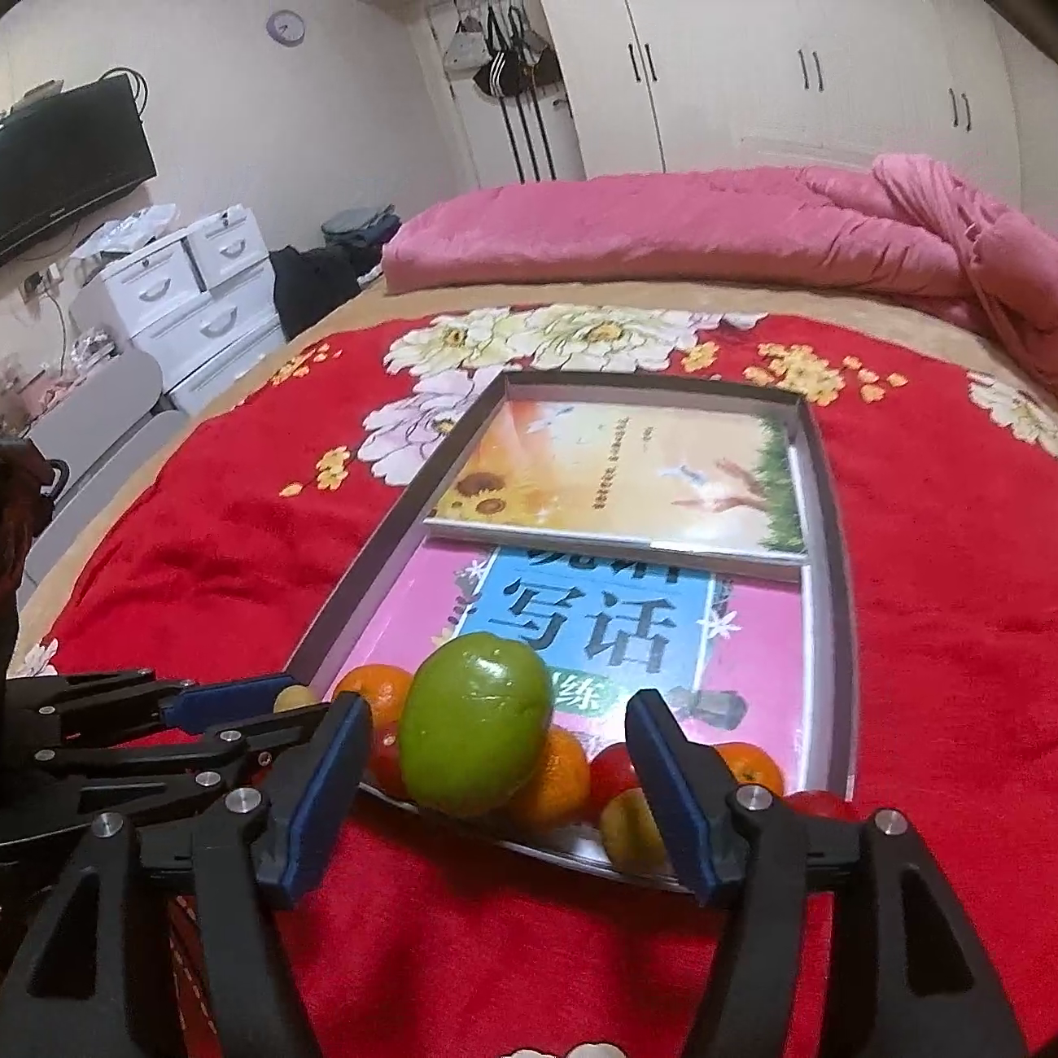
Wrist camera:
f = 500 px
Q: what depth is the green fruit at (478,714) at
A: 126 mm.
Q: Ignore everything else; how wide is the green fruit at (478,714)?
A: 39 mm.
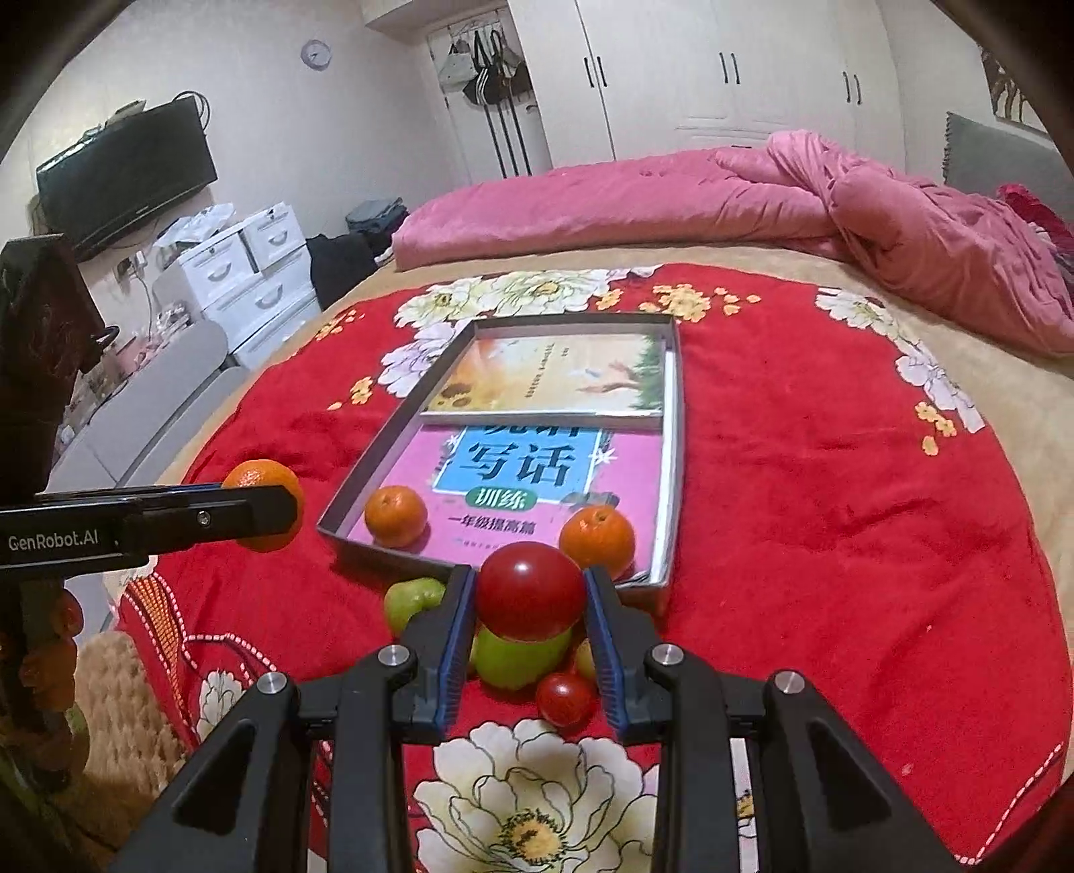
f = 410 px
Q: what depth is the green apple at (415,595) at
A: 204 mm.
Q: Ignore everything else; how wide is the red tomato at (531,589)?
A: 30 mm.
